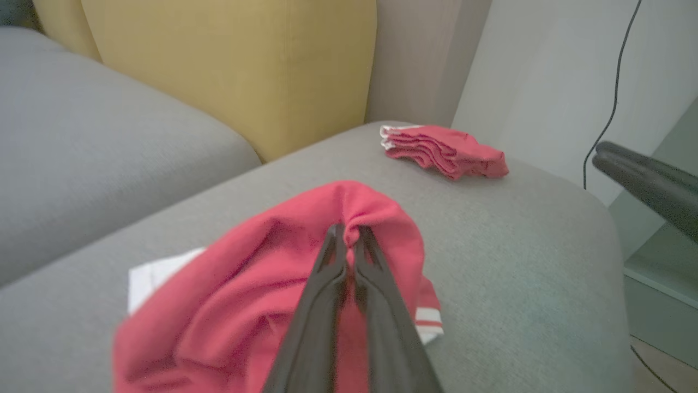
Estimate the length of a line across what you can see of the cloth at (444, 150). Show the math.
Actual size ≈ 21.4 cm
Opposite edges: (381, 128), (507, 173)
Apparent size = √((507 - 381)² + (173 - 128)²) = 134 px
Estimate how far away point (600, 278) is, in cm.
29.2
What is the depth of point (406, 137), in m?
0.406
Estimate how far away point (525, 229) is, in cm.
33.8
